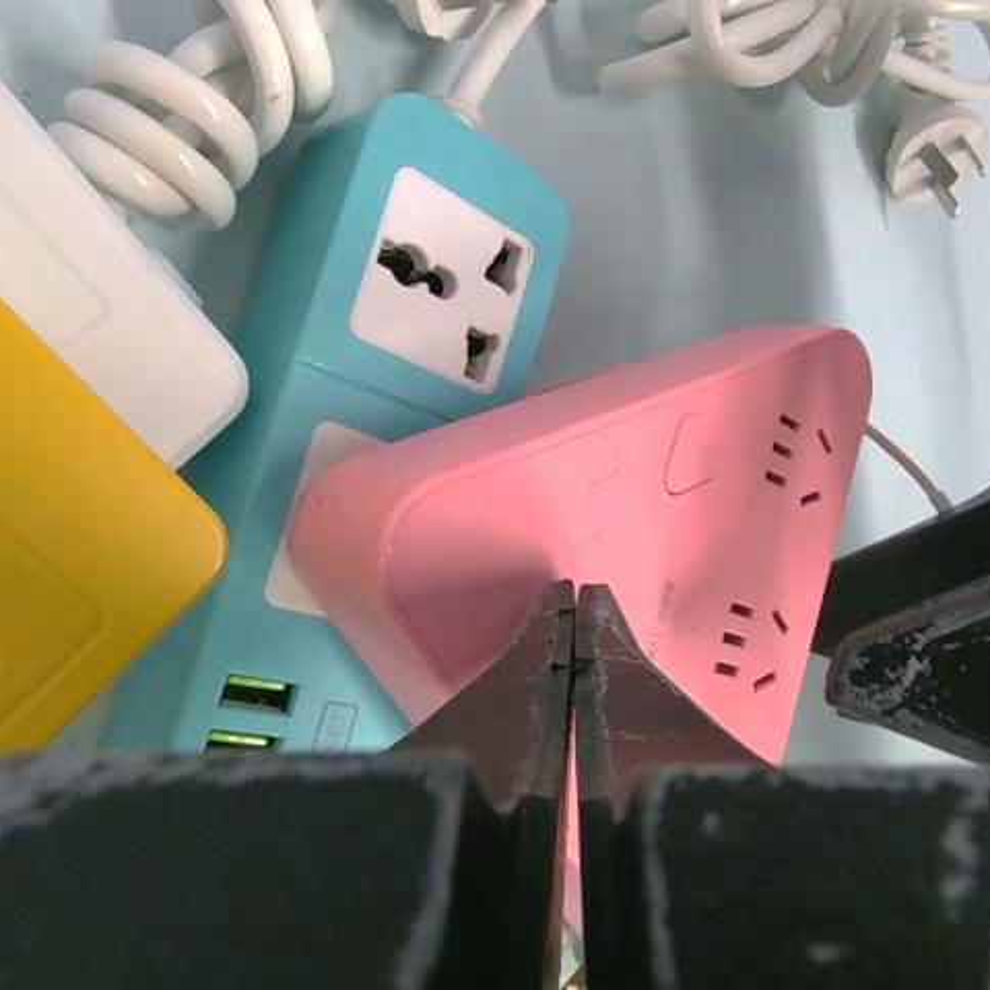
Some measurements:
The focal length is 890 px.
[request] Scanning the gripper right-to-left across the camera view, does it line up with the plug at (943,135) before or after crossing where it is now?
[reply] Before
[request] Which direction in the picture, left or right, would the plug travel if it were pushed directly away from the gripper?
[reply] Right
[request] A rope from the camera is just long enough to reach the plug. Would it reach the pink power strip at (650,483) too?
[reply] Yes
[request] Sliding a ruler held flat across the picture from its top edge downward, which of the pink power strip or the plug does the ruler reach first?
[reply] The plug
